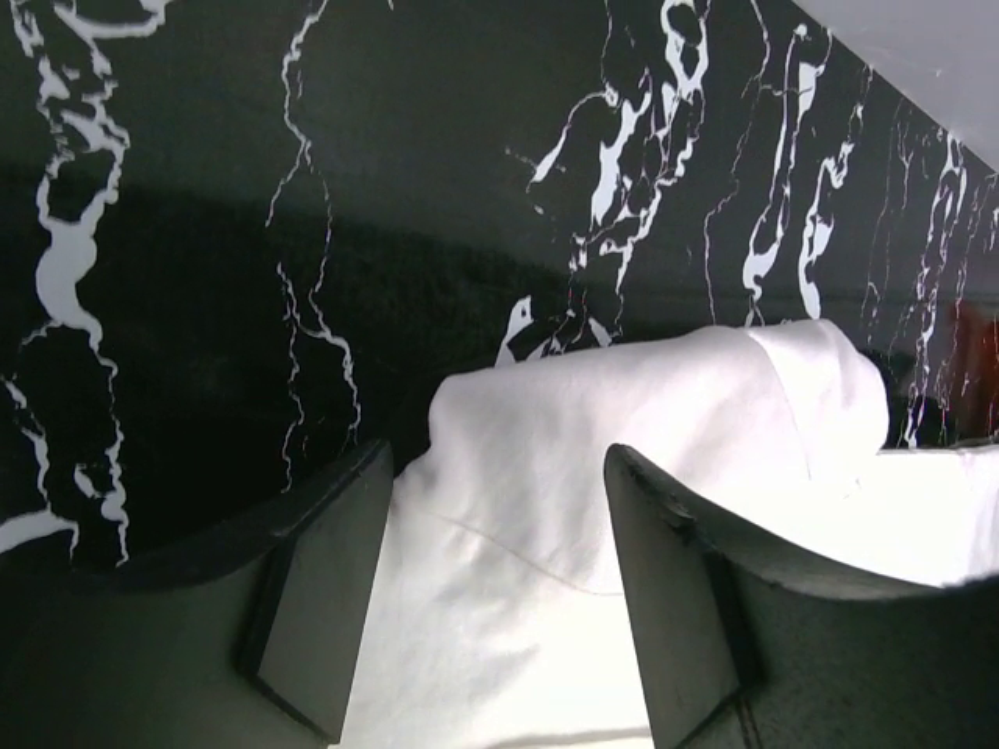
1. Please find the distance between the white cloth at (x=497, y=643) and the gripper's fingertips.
2.4 inches away.
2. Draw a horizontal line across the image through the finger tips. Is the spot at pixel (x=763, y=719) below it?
Yes.
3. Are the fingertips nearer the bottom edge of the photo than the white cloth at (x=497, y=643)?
No.
